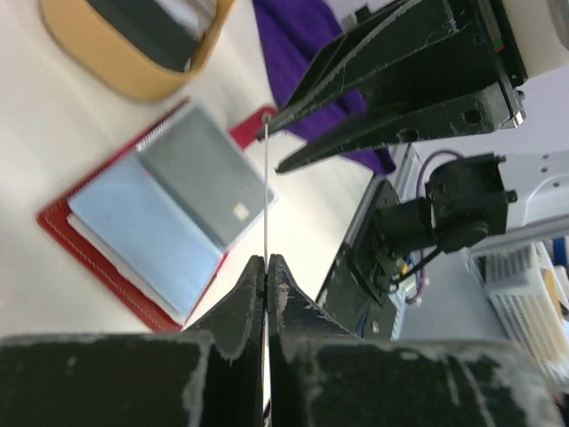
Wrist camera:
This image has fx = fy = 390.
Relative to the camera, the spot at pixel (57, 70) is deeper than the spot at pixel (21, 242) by 4.4 centimeters.
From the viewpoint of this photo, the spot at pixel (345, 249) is 42.0 centimeters away.
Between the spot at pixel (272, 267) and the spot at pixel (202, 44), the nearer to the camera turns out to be the spot at pixel (272, 267).
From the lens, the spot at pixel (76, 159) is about 22.0 centimeters away.
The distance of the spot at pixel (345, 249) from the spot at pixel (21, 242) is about 30.8 centimeters.
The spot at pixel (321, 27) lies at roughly 51.9 centimeters from the camera.
